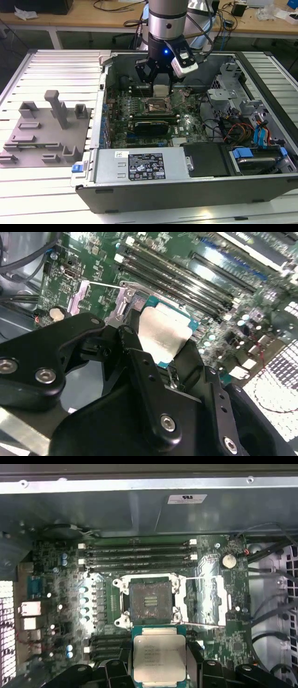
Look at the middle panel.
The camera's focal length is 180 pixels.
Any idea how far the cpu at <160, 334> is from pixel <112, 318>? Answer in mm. 127 millimetres
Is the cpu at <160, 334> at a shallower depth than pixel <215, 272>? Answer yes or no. yes
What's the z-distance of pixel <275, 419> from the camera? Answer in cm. 37.4 centimetres
